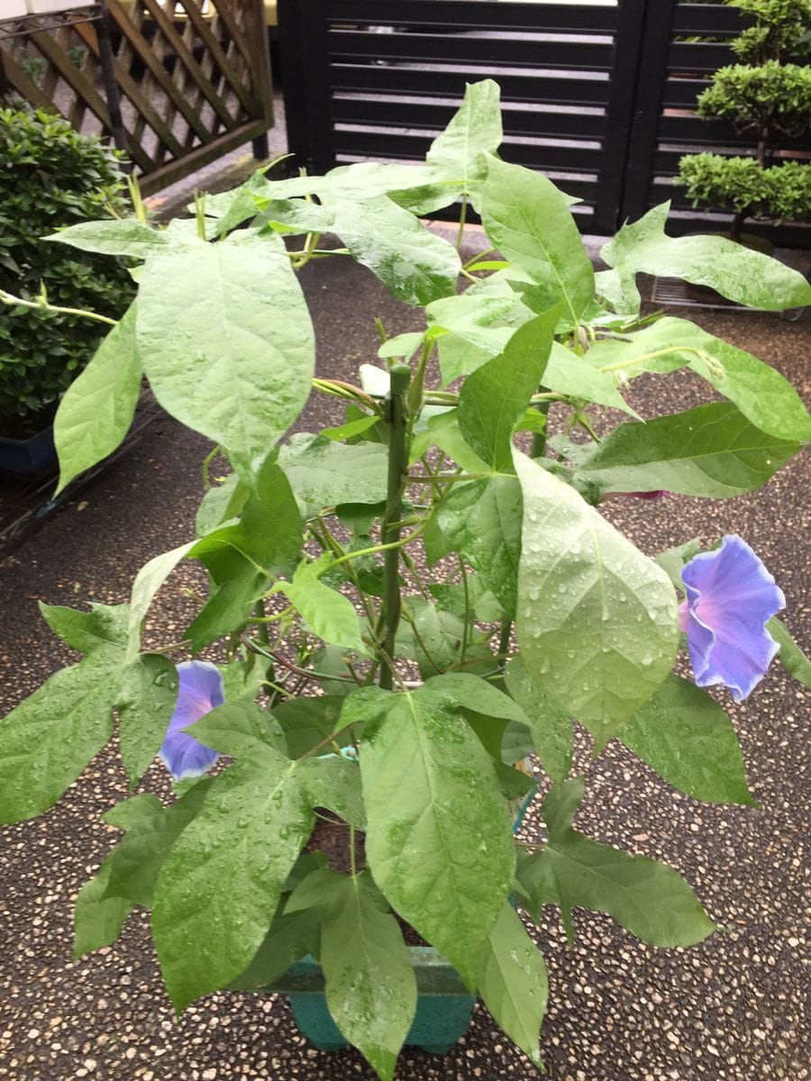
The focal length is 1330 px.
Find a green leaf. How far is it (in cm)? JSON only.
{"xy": [436, 825], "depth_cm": 73.3}
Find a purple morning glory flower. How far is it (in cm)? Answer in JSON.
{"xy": [729, 617], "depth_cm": 84.4}
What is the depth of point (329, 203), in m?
0.761
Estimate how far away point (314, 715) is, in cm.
99.0
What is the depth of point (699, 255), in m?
0.794
